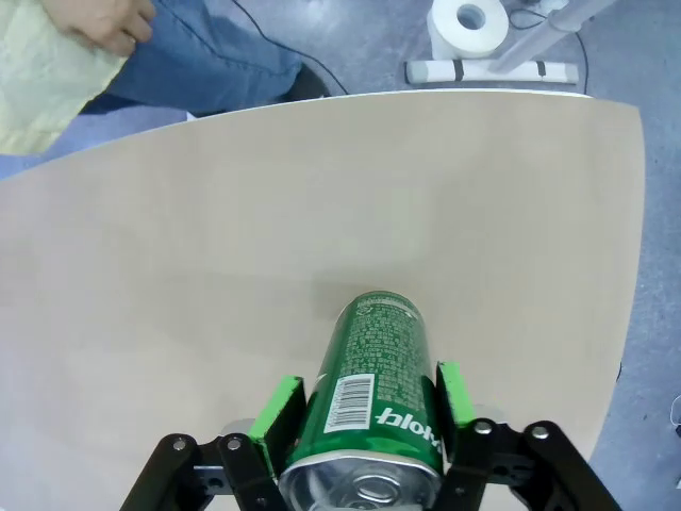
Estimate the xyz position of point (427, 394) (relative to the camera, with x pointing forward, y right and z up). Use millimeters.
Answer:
(123, 29, -44)

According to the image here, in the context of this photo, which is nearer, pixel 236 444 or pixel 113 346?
pixel 236 444

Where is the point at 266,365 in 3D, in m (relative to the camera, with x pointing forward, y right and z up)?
(0.243, -0.049, -0.066)

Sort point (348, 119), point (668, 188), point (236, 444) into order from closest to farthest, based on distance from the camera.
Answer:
point (236, 444), point (348, 119), point (668, 188)

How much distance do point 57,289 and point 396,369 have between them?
0.279 m

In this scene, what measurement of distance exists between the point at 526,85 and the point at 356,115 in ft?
3.185

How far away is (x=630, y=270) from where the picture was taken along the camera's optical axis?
196mm

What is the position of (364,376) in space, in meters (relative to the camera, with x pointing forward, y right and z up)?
(0.121, 0.007, -0.036)

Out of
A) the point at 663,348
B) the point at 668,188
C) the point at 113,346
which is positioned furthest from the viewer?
the point at 663,348

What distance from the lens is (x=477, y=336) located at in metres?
0.220

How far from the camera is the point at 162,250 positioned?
0.755 ft

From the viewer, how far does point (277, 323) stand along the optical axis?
233 millimetres

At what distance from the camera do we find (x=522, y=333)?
216 millimetres

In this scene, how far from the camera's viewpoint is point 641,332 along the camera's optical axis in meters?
1.053

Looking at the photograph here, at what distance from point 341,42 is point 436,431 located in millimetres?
1048

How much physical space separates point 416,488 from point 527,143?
0.178 metres

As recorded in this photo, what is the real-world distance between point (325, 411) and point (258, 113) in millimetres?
163

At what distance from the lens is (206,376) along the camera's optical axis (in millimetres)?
252

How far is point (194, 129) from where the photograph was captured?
0.680 ft

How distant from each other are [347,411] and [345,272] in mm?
119

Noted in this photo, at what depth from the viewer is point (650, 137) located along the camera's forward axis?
0.884 m

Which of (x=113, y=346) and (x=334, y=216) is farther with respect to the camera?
(x=113, y=346)

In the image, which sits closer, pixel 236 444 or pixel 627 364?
pixel 236 444
